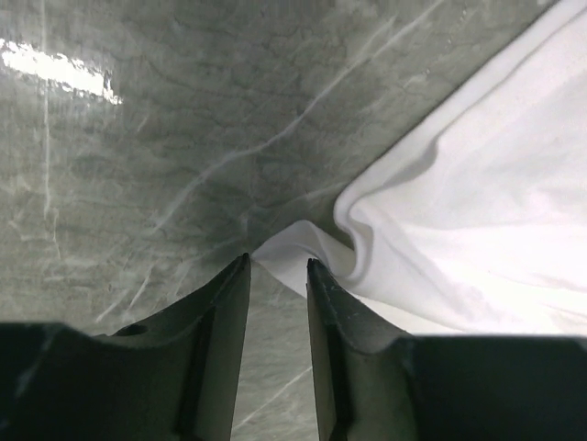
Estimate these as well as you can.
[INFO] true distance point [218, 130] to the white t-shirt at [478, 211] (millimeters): 117
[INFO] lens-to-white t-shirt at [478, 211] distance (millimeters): 158
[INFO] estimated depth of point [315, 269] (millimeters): 127
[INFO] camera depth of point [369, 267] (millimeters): 163
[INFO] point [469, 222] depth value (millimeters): 162
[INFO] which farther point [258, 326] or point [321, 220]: point [258, 326]
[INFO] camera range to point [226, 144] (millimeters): 122
